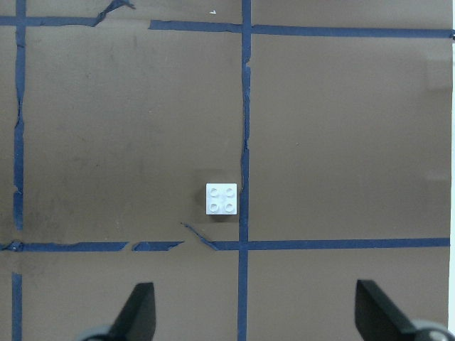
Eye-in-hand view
Input: Does the white block appear on the right-hand side relative to the gripper?
1: No
2: Yes
Output: 1
Input: How far in front of the end effector tip, along its axis, is the white block?
1: 36 centimetres
2: 9 centimetres
3: 18 centimetres
Output: 3
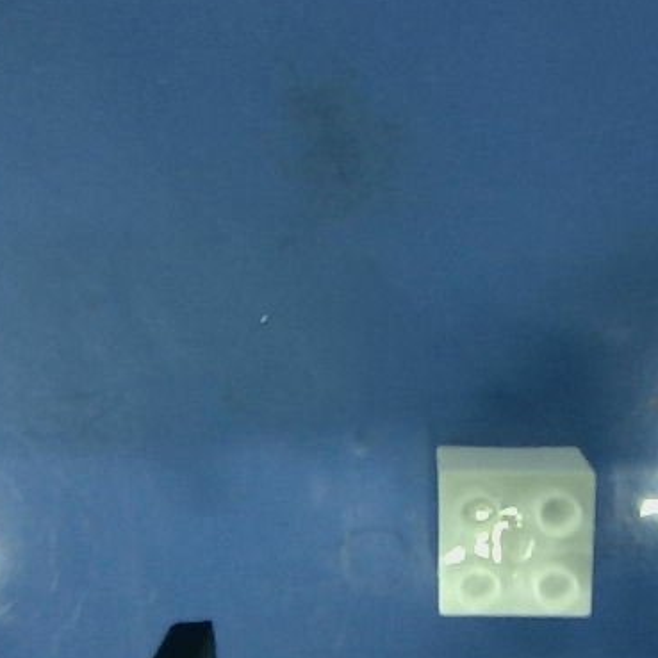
Input: How far in front of the end effector tip, along its axis, is the white block (cm)? Round it.
Output: 1 centimetre.
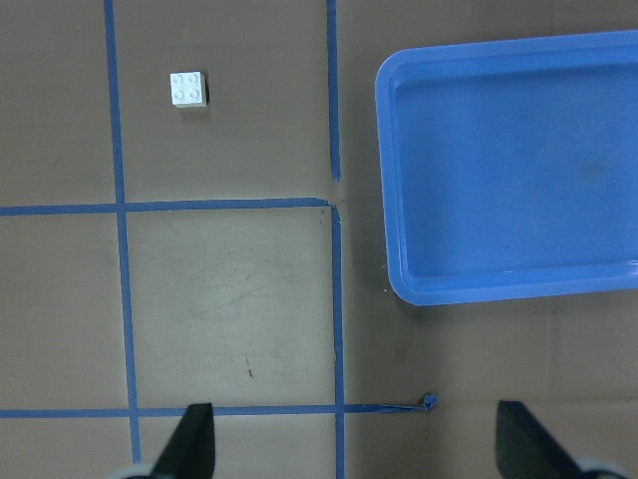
Input: How far in front of the end effector tip, along its axis, is the white block?
1: 62 centimetres
2: 35 centimetres
Output: 2
